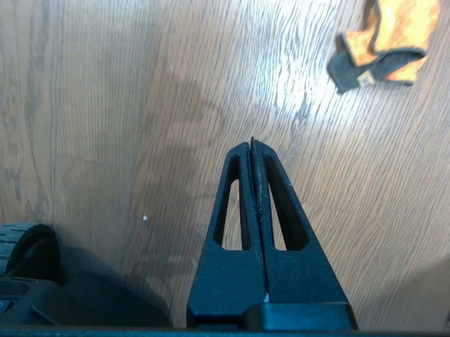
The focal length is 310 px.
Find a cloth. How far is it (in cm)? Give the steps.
Position in the image: (384, 53)
Edge pixels: (361, 30), (425, 58)
Apparent span = sqrt((425 - 361)^2 + (58 - 30)^2) = 70 px
Physical span: about 9.3 cm
Depth = focal length * physical span / apparent span = 310 * 9.3 / 70 = 41.2 cm
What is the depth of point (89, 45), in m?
0.46
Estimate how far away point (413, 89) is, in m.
0.46
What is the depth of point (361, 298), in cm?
55.2
